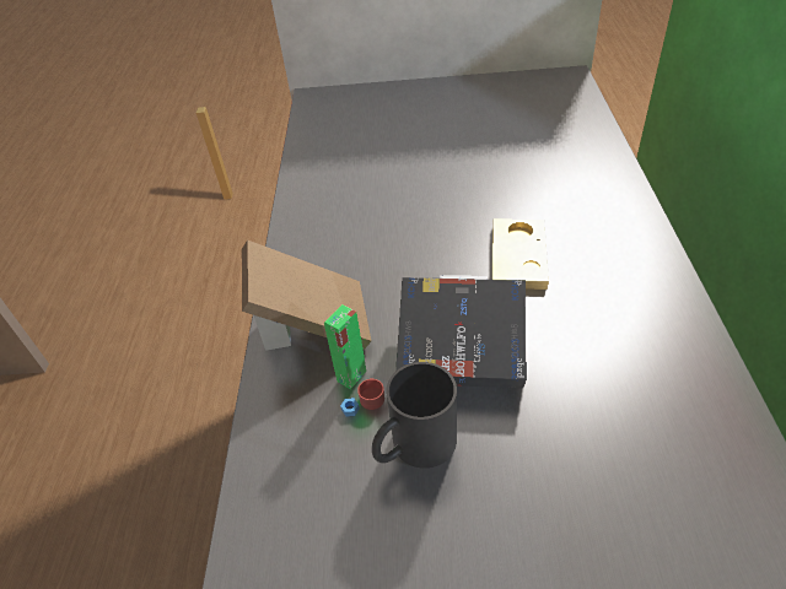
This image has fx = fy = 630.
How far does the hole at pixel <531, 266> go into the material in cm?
0.3
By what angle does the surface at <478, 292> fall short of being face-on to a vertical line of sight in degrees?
22
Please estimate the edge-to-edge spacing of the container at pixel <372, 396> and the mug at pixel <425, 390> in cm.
3.4
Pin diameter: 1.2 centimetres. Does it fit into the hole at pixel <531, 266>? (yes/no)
yes
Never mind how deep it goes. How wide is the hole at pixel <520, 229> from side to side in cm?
3.9
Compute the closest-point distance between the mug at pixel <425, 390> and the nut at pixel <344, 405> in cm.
5.4
